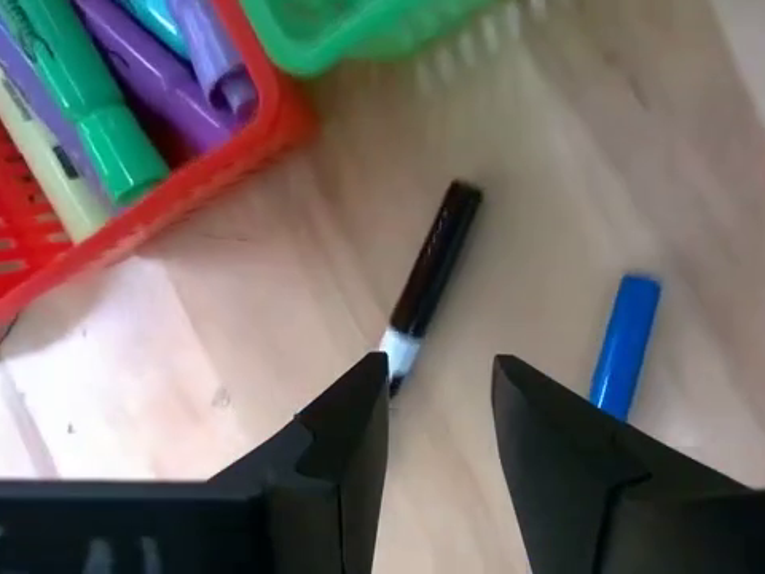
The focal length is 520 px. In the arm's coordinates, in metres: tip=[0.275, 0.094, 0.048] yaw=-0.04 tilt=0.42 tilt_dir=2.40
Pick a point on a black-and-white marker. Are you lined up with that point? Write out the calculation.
Black-and-white marker: at (431, 279)
Going straight down, the gripper lands at: (487, 344)
Error right in the image ≈ -0.015 m
Error up in the image ≈ 0.019 m
Image right, in the arm's axes = (cos(yaw), sin(yaw)) = (cos(-0.04), sin(-0.04)) = (0.999, -0.040)
Image up, in the arm's axes = (-sin(yaw), cos(yaw)) = (0.040, 0.999)
Move = error right * image right + error up * image up = -0.015 * (0.999, -0.040) + 0.019 * (0.040, 0.999) = (-0.014, 0.020) m
New position = tip + move = (0.275, 0.094) + (-0.014, 0.020) = (0.261, 0.114) m
Distance to move = sqrt((-0.014)^2 + 0.020^2) = 0.024 m
Lined up (within 0.02 m)? 0.024 >= 0.02, so no
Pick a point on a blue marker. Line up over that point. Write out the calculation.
Blue marker: at (627, 345)
Going straight down, the gripper lands at: (487, 344)
Error right in the image ≈ 0.038 m
Error up in the image ≈ 0.003 m
Image right, in the arm's axes = (cos(yaw), sin(yaw)) = (cos(-0.04), sin(-0.04)) = (0.999, -0.040)
Image up, in the arm's axes = (-sin(yaw), cos(yaw)) = (0.040, 0.999)
Move = error right * image right + error up * image up = 0.038 * (0.999, -0.040) + 0.003 * (0.040, 0.999) = (0.038, 0.001) m
New position = tip + move = (0.275, 0.094) + (0.038, 0.001) = (0.313, 0.095) m
Distance to move = sqrt(0.038^2 + 0.001^2) = 0.038 m
Lined up already (within 0.02 m)? 0.038 >= 0.02, so no
